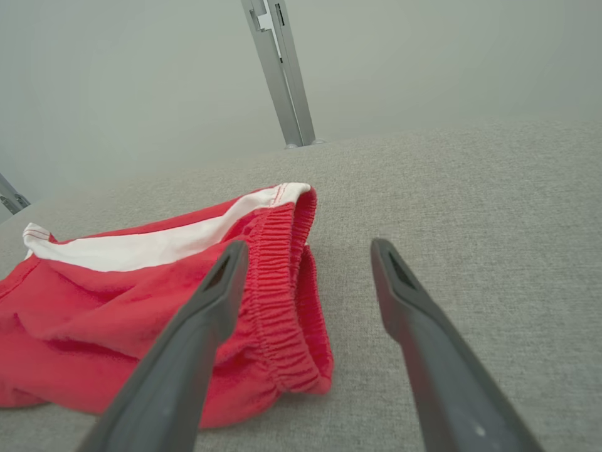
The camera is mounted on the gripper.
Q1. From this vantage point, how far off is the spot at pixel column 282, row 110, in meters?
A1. I'd estimate 0.658 m.

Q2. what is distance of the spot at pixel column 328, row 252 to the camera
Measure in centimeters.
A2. Somewhere near 21.2 cm.

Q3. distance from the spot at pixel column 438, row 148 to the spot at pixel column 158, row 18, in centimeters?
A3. Estimated: 59.9 cm.

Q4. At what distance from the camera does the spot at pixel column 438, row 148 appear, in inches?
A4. Close to 11.5 in.

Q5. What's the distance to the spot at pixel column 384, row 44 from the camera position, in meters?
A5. 0.545 m from the camera.

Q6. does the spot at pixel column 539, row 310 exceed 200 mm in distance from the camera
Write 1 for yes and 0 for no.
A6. 0

